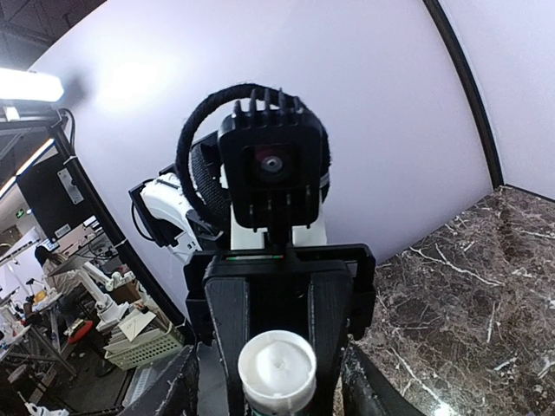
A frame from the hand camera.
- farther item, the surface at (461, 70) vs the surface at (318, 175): The surface at (461, 70)
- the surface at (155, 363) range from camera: 0.769 m
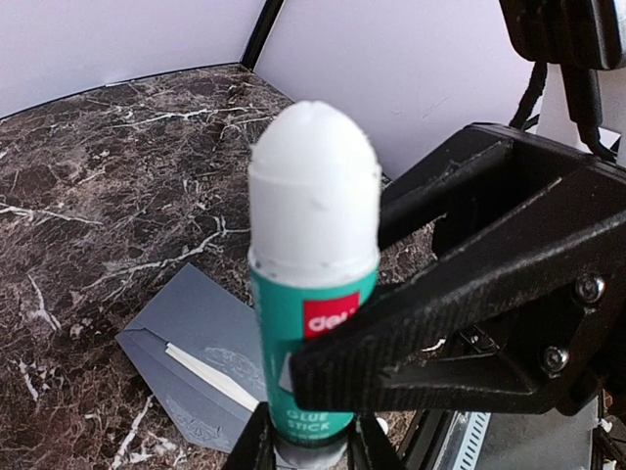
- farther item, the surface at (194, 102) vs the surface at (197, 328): The surface at (194, 102)
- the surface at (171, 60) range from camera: 0.607 m
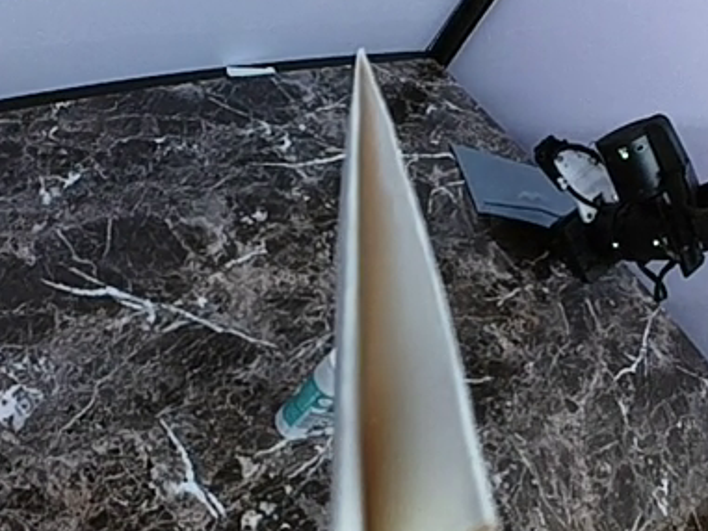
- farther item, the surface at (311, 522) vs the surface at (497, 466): The surface at (497, 466)
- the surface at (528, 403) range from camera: 0.537 m
